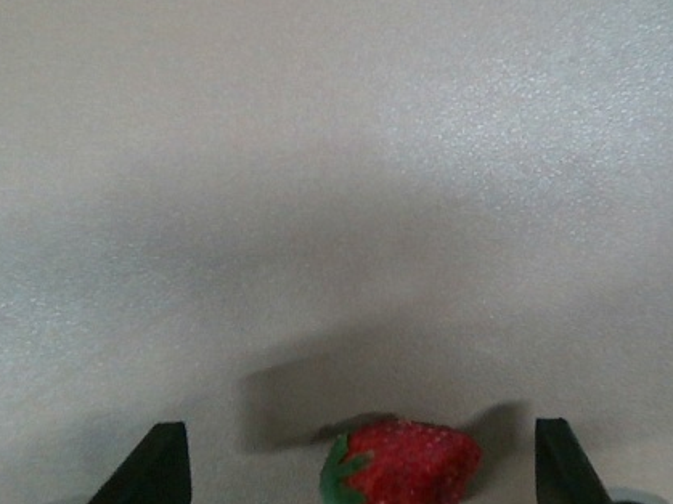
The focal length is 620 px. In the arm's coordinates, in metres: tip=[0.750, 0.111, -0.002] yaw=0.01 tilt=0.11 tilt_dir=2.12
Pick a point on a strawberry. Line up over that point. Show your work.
Strawberry: pixel (394, 474)
Going straight down, the gripper lands at: (363, 434)
Offset right in the picture: about 0.010 m
Offset up in the picture: about -0.002 m
Picture right, in the arm's axes = (cos(yaw), sin(yaw)) = (cos(0.01), sin(0.01)) = (1.000, 0.010)
Picture up, in the arm's axes = (-sin(yaw), cos(yaw)) = (-0.010, 1.000)
Move = offset right * picture right + offset up * picture up = 0.010 * (1.000, 0.010) + (-0.002) * (-0.010, 1.000) = (0.010, -0.002) m
New position = tip + move = (0.750, 0.111) + (0.010, -0.002) = (0.760, 0.109) m
Length of the move = sqrt(0.010^2 + (-0.002)^2) = 0.010 m
Lined up before moving (within 0.02 m)? 0.010 < 0.02, so yes
